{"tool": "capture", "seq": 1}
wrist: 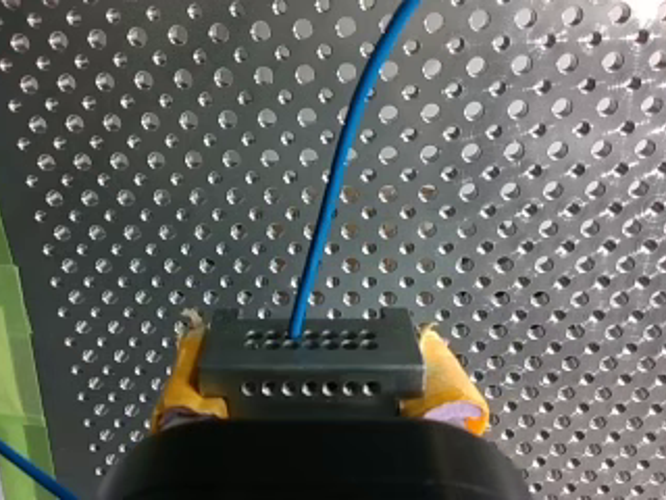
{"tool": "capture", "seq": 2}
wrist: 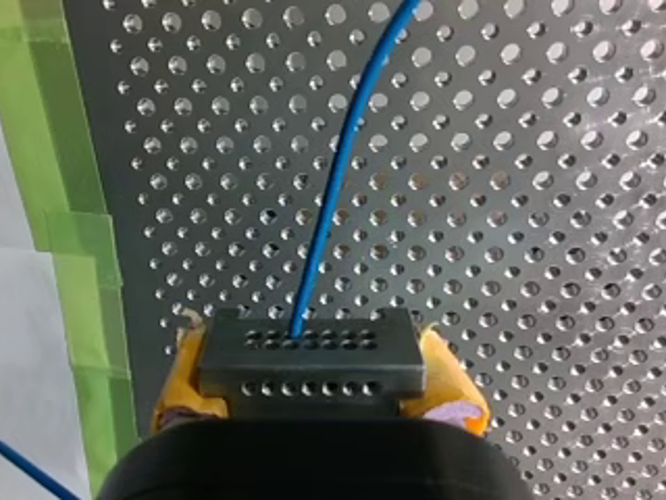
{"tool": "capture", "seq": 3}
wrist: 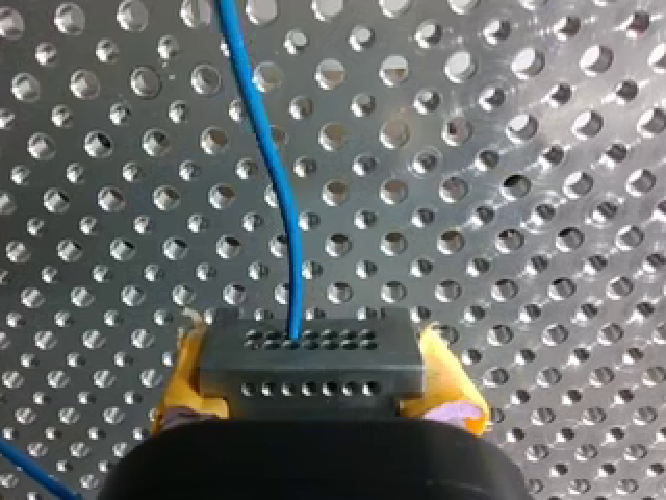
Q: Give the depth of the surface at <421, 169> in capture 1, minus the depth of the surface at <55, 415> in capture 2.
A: -0.106 m
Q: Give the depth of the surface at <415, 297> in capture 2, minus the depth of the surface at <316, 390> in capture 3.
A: 0.227 m
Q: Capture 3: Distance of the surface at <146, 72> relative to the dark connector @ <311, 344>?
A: 0.118 m
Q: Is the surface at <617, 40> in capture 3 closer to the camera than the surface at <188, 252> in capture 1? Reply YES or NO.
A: YES
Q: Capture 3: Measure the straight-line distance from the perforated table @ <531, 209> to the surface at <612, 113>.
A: 0.038 m
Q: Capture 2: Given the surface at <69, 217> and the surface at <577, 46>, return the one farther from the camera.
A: The surface at <69, 217>
